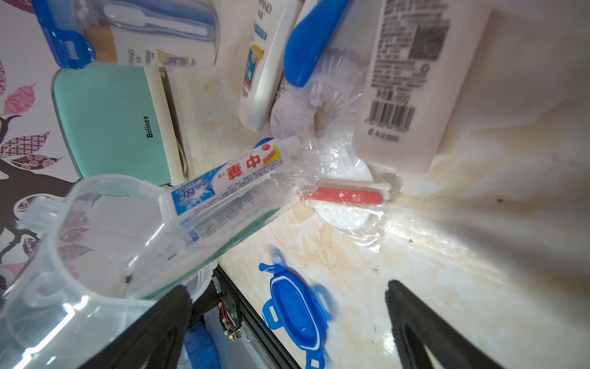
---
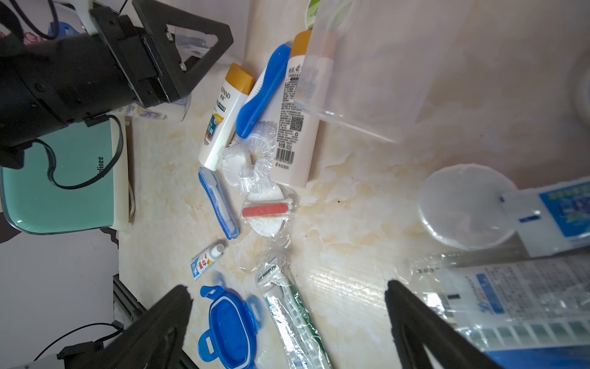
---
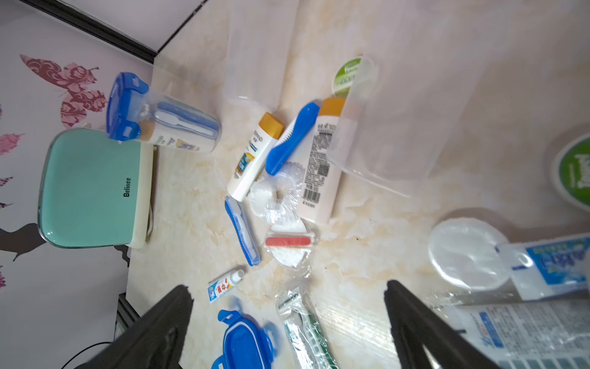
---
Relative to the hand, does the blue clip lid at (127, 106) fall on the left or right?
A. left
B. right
A
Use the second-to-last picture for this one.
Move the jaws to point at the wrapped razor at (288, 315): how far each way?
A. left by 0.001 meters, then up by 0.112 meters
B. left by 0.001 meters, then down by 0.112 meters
B
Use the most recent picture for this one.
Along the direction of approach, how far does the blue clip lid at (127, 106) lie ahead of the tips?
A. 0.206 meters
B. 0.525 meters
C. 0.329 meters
A
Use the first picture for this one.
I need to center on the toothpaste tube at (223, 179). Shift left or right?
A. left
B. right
A
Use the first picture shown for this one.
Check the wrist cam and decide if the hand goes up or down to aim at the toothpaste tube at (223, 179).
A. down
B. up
B
